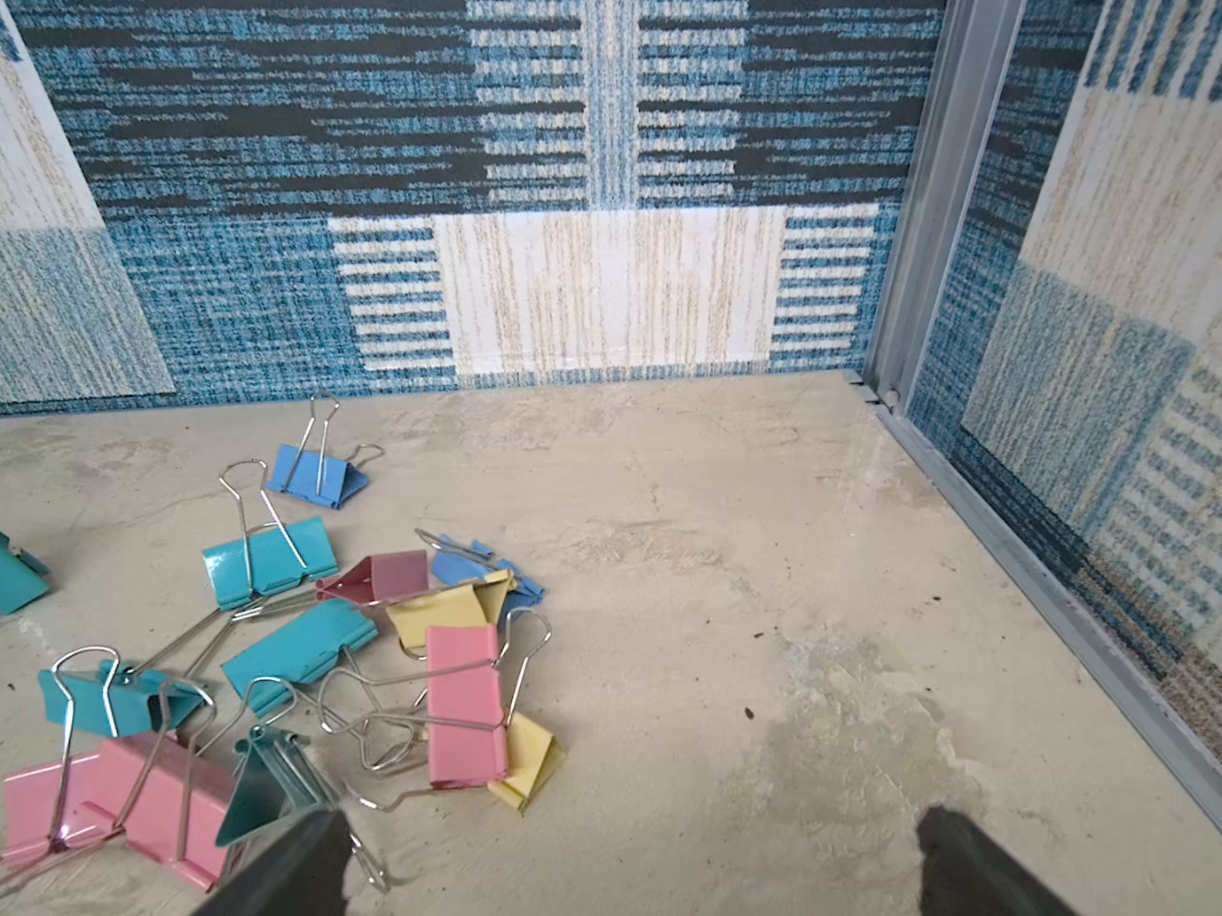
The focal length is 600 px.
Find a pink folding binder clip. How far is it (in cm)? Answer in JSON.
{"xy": [468, 753], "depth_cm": 20.1}
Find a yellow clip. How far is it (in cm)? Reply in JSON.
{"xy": [532, 749], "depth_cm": 21.1}
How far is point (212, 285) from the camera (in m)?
0.42
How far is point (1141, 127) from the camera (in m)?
0.27
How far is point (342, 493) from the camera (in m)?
0.34
